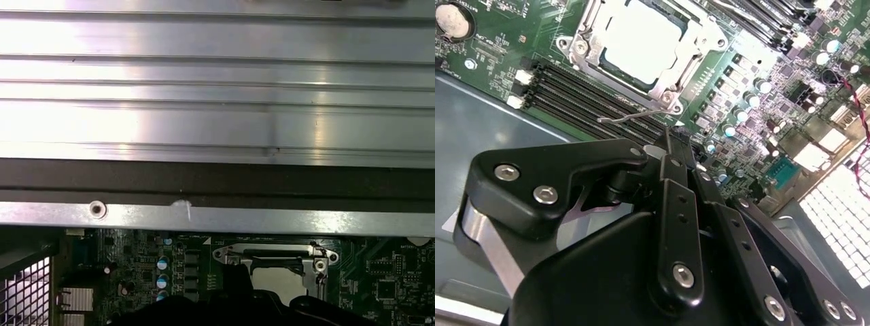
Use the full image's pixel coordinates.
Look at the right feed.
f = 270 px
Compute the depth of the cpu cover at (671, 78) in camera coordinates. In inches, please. 7.5 inches
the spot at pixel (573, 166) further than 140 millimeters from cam nope
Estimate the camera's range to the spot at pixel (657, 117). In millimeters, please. 214 millimeters
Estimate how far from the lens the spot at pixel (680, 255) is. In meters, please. 0.069 meters
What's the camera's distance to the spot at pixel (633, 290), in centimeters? 6.2 centimeters
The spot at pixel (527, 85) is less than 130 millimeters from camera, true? nope
